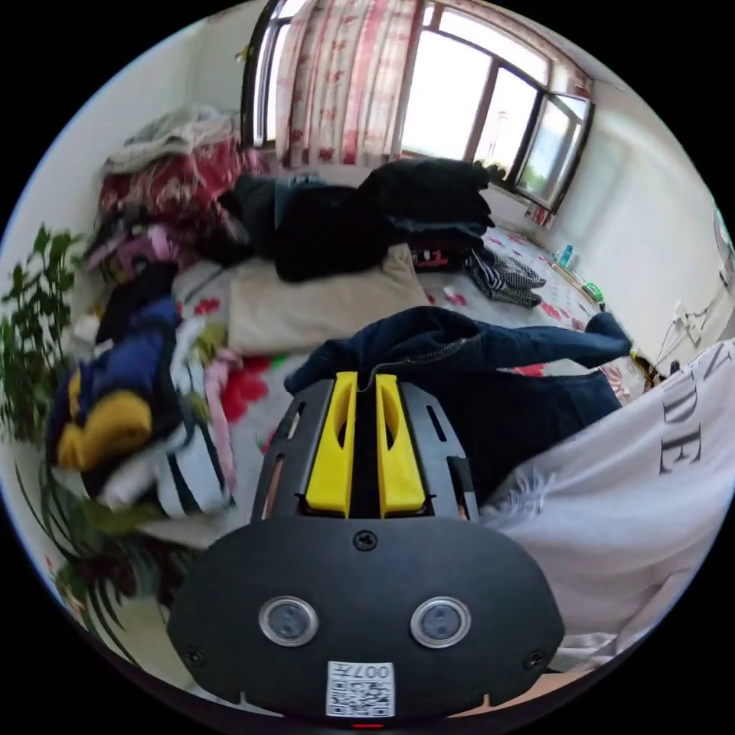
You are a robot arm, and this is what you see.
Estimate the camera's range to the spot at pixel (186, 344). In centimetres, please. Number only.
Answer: 23.3
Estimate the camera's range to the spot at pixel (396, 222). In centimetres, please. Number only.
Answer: 48.4
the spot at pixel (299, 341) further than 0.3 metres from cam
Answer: yep
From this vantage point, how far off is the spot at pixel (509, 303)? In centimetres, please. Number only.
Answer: 68.0
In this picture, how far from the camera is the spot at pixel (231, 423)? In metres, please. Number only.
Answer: 0.319
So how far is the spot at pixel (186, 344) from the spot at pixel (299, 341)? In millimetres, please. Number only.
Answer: 211
